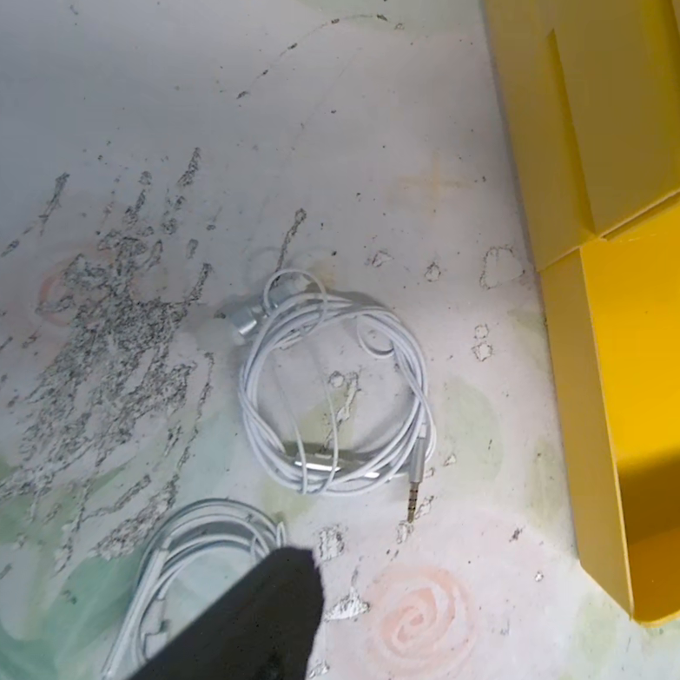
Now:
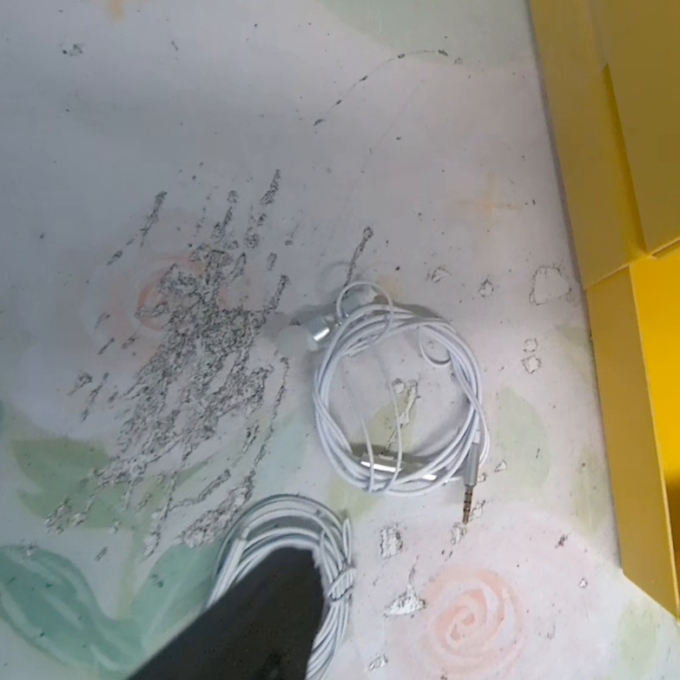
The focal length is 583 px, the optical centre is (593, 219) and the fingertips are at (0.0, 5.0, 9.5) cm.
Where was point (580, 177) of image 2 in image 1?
[530, 153]
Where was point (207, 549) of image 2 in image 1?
[126, 561]
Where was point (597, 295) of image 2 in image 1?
[551, 278]
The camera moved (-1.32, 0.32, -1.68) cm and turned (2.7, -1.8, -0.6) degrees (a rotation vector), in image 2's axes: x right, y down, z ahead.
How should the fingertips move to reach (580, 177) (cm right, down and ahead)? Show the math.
Match in image 1: (530, 153)
Lens distortion: small
Corrected for the turn = (530, 153) rotated by (-2.7, 1.8, 0.6) degrees = (549, 180)
Shift in x = 549 − 580 = -31 px
Pixels from centre = 549 − 593 = -44 px
Depth = (focal length × move right − pixels from centre × move ahead) ÷ shift = (583 × (-1.32) − (-44) × (-1.68)) ÷ (-31) = (-769.56 − 73.92) ÷ (-31) = -843.48 ÷ (-31) = 27.2 cm
Right of the camera ≈ -0.6 cm
Down from the camera ≈ -1.8 cm
Offset = (right, down, depth) − fingertips = (-0.6, -1.8, 27.2) − (0.0, 5.0, 9.5) = (-0.6, -6.8, 17.7) cm
Is that point where the fingertips would close? no
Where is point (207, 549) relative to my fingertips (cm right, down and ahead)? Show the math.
Match in image 1: (126, 561)
Lens distortion: small
Corrected for the turn = (126, 561) rotated by (-2.7, 1.8, 0.6) degrees = (139, 585)
Shift in x = 139 − 207 = -68 px
Pixels from centre = 139 − 593 = -454 px
Depth = (focal length × move right − pixels from centre × move ahead) ÷ shift = (583 × (-1.32) − (-454) × (-1.68)) ÷ (-68) = (-769.56 − 762.72) ÷ (-68) = -1532.28 ÷ (-68) = 22.5 cm
Right of the camera ≈ -14.9 cm
Down from the camera ≈ 11.8 cm
Offset = (right, down, depth) − fingertips = (-14.9, 11.8, 22.5) − (0.0, 5.0, 9.5) = (-14.9, 6.8, 13.0) cm
Is that point where the fingertips would close? no
